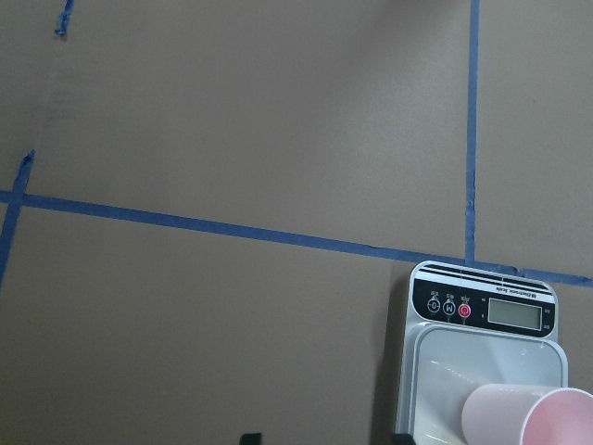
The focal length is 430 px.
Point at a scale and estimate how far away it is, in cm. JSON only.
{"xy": [480, 328], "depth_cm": 37.7}
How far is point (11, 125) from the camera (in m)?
0.357
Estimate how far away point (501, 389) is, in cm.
32.1
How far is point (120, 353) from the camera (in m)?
0.341
